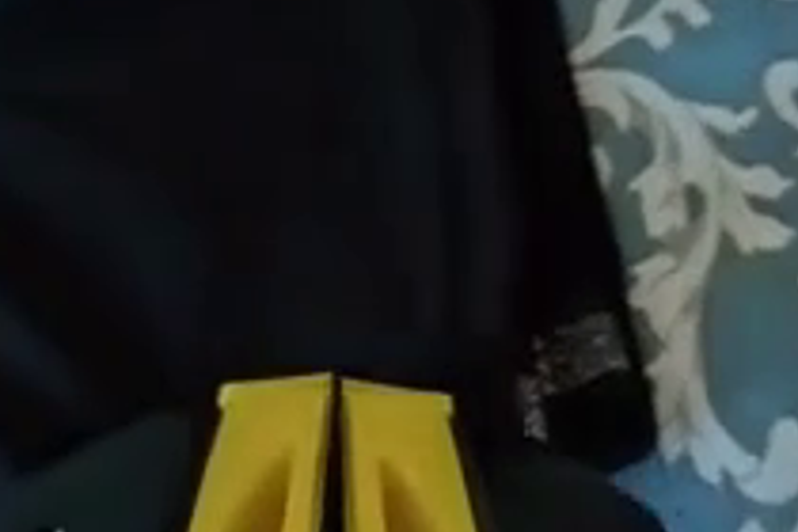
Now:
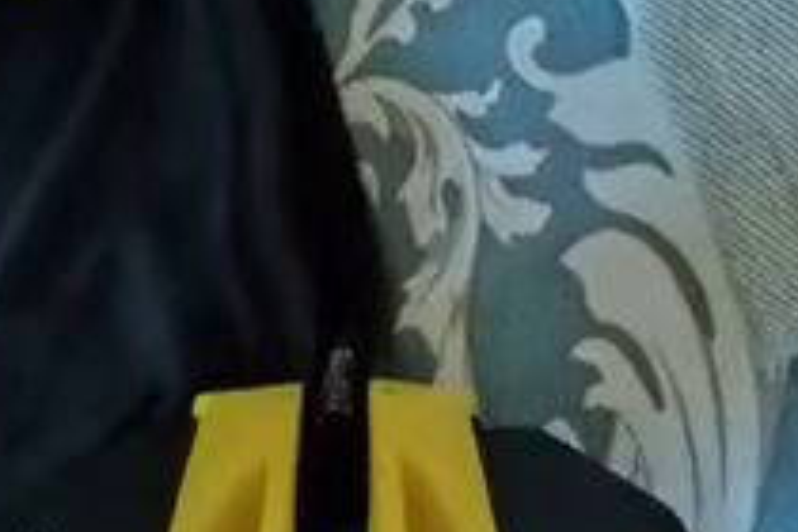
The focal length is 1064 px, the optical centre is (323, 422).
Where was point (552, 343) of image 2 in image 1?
[788, 350]
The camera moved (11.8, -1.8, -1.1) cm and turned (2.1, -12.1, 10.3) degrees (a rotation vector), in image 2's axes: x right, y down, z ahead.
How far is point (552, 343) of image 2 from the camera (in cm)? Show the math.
In image 1: (788, 350)
Lens distortion: too large to triangulate
Estimated depth ≈ 24.8 cm
